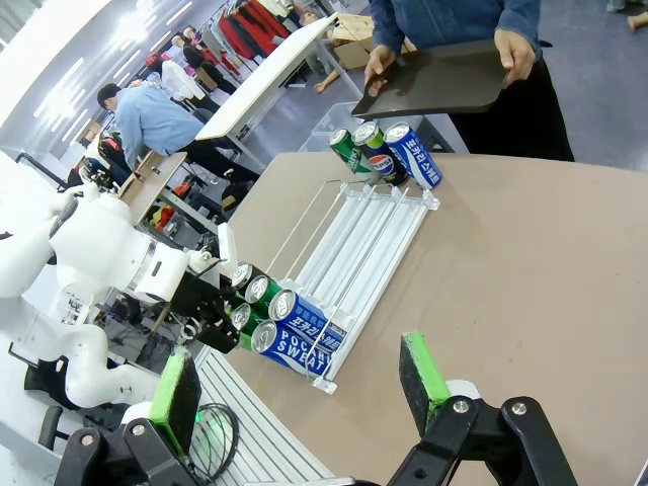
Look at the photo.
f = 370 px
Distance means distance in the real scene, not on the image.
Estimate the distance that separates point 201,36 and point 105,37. 1.32m or so.
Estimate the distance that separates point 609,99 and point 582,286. 1.82m or so.
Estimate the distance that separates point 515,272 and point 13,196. 3.94m or so.
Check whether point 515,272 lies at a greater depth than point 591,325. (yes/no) yes
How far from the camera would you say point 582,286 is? Looks like 0.39m.
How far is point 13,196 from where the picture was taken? Its depth is about 2.60m.
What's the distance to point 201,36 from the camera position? Point 201,36 sits about 3.72m away.
